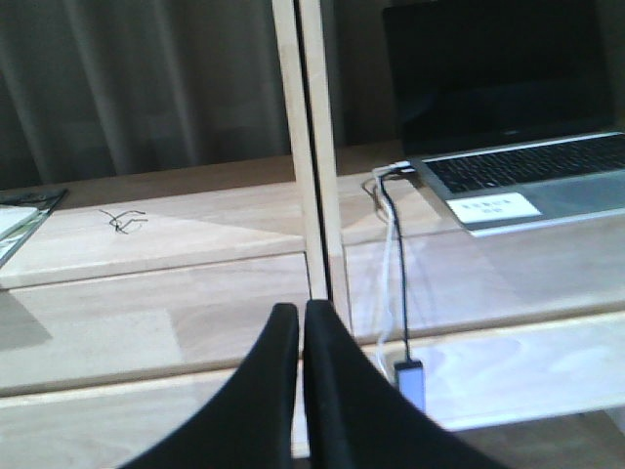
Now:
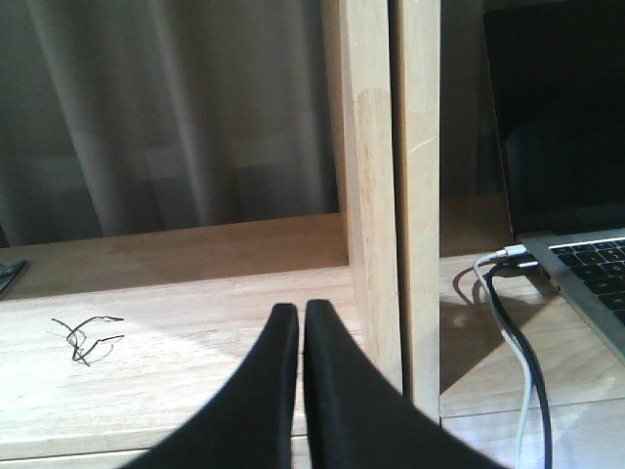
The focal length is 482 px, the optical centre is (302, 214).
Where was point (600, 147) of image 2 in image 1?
[460, 97]
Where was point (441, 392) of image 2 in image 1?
[342, 229]
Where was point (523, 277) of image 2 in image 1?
[406, 179]
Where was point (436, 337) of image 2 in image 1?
[334, 190]
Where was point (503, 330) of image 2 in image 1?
[383, 201]
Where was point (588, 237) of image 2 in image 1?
[448, 155]
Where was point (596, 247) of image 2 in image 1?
[451, 160]
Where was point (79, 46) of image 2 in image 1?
[101, 35]
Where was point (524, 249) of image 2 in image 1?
[407, 163]
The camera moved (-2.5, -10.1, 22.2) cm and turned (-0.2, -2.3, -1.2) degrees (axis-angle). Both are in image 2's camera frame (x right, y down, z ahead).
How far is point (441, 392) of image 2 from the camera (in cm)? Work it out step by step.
Same point in image 1: (342, 229)
Lens distortion: small
With the camera's turn undone = (342, 229) rotated by (0.2, 2.3, 1.2) degrees = (361, 228)
Shift in y = 228 − 392 = -164 px
Pixels from centre = 228 − 214 = 14 px
Depth = (focal length × move down − pixels from centre × move ahead) ÷ shift = (482 × (-10.1) − 14 × 22.2) ÷ (-164) = (-4868.2 − 310.8) ÷ (-164) = -5179 ÷ (-164) = 31.6 cm
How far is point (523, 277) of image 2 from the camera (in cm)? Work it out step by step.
Same point in image 1: (406, 179)
Lens distortion: small
With the camera's turn undone = (406, 179) rotated by (0.2, 2.3, 1.2) degrees = (427, 179)
Shift in y = 179 − 277 = -98 px
Pixels from centre = 179 − 214 = -35 px
Depth = (focal length × move down − pixels from centre × move ahead) ÷ shift = (482 × (-10.1) − (-35) × 22.2) ÷ (-98) = (-4868.2 − (-777)) ÷ (-98) = -4091.2 ÷ (-98) = 41.7 cm
